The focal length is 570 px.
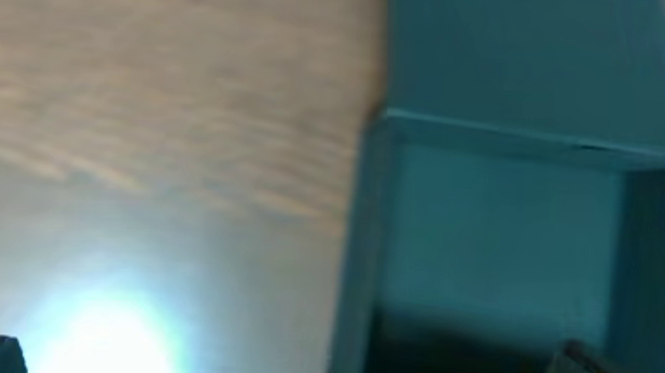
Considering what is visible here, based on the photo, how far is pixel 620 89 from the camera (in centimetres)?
36.7

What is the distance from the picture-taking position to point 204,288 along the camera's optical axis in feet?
1.291

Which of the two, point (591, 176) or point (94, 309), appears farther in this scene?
point (591, 176)

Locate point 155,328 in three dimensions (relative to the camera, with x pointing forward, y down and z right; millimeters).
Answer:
(389, 100, -125)

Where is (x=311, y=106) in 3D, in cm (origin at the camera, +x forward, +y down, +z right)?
(40.4, -5.7, -1.6)

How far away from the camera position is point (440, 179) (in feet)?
1.356

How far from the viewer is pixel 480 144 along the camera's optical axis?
0.381 meters

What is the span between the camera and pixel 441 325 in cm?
41.3

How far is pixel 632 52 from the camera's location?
0.384 meters

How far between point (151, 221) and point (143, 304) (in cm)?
5.9

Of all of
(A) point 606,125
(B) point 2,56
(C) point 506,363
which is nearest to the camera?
(A) point 606,125

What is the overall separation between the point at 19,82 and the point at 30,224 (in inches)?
3.98

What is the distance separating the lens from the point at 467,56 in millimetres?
362

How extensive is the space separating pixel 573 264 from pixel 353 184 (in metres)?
0.170

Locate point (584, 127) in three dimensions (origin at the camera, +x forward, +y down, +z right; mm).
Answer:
(349, -35, 149)

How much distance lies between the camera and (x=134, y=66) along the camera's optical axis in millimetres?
387

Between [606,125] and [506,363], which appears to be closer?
[606,125]

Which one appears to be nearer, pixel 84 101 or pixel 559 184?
pixel 84 101

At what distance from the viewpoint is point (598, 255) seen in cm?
42.8

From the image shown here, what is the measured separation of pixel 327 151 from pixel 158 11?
0.157 m

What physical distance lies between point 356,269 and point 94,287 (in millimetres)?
184

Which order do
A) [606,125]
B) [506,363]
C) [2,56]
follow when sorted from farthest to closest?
[506,363] → [2,56] → [606,125]

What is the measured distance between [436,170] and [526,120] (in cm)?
8.4
